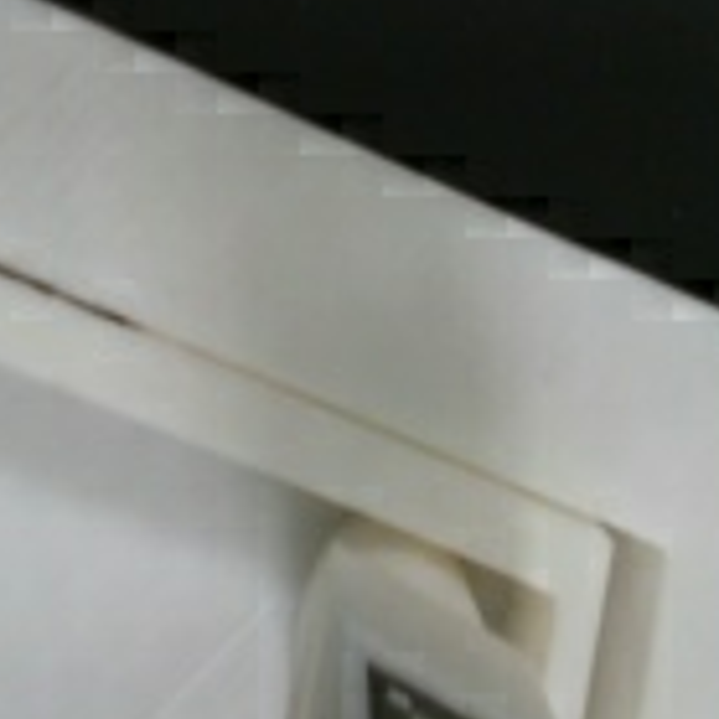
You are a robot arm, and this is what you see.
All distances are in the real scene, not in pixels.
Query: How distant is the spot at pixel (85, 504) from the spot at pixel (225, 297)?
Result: About 43 mm apart.
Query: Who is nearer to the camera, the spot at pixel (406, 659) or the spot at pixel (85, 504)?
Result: It's the spot at pixel (406, 659).
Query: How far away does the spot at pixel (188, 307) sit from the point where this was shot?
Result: The spot at pixel (188, 307) sits about 109 mm away.
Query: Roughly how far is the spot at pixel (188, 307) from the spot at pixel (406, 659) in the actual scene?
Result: It comes to 39 mm.
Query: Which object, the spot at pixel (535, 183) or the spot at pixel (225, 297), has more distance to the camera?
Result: The spot at pixel (535, 183) sits farther back.
